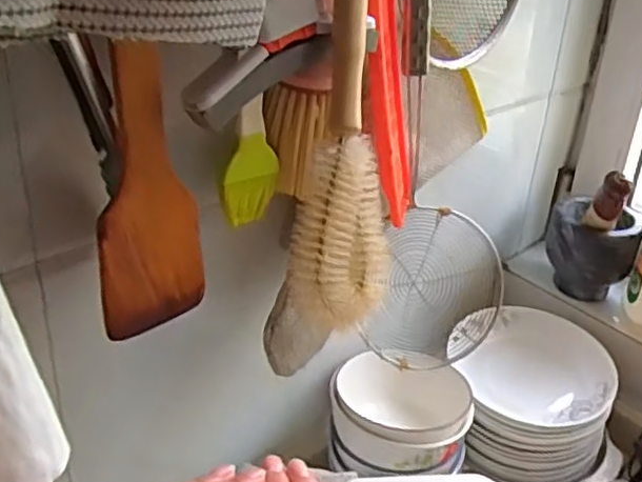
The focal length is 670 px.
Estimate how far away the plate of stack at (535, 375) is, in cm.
73.3
